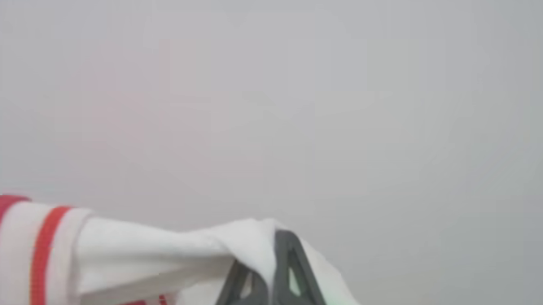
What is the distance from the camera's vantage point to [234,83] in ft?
1.06

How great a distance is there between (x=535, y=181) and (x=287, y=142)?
0.20 m

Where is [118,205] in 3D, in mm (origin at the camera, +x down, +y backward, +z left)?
(50, -377, 146)

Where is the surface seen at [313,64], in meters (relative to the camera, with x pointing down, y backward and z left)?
(-0.067, -0.312, -0.031)

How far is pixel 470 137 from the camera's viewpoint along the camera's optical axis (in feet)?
1.04

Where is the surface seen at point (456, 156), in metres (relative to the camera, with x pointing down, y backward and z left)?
(0.003, -0.323, -0.147)

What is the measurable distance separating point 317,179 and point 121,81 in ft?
0.60

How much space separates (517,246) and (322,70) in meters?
0.23

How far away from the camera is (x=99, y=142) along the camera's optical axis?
356mm

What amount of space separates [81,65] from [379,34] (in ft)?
0.79

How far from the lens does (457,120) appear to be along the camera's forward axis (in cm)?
31.4

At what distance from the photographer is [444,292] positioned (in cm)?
37.0

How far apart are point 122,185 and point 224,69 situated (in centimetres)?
14.7

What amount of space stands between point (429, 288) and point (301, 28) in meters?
0.26

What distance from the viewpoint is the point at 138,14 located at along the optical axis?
31.5cm

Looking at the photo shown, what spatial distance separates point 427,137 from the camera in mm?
321

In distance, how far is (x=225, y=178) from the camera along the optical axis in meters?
0.35

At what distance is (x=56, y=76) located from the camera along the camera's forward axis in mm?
339
